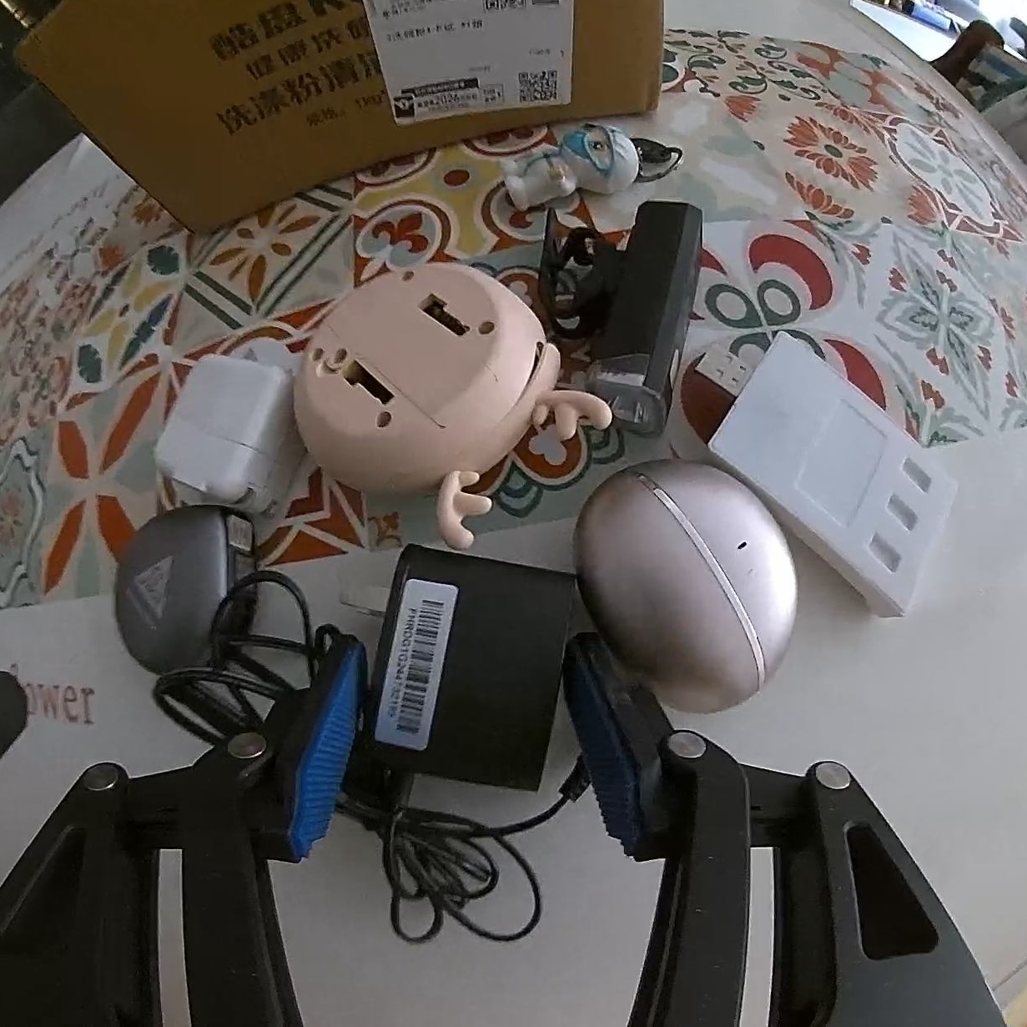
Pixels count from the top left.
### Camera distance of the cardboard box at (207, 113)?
5.3 in.

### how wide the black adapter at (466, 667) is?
1.5 in.

